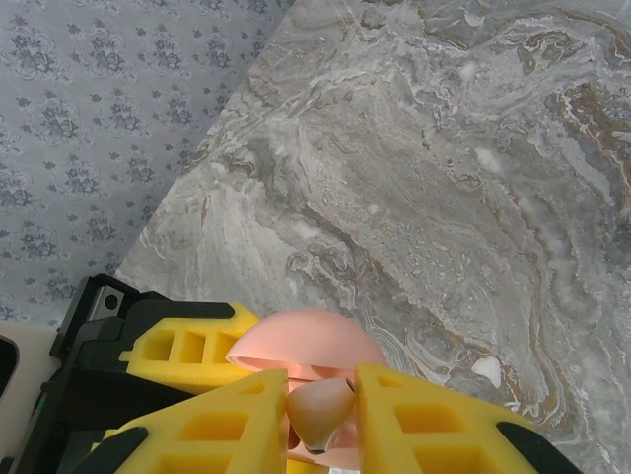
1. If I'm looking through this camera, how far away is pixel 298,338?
10.2 cm
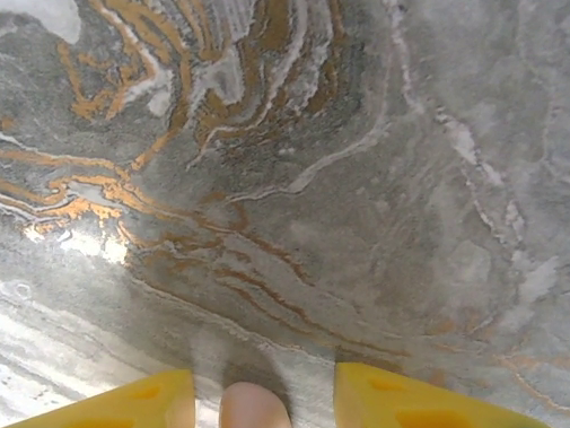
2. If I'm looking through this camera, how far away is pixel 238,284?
8.6 cm
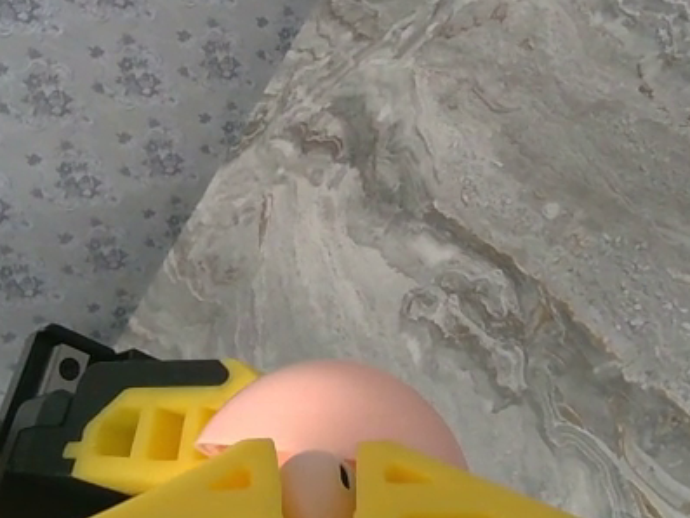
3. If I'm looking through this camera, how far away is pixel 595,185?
37.7 cm
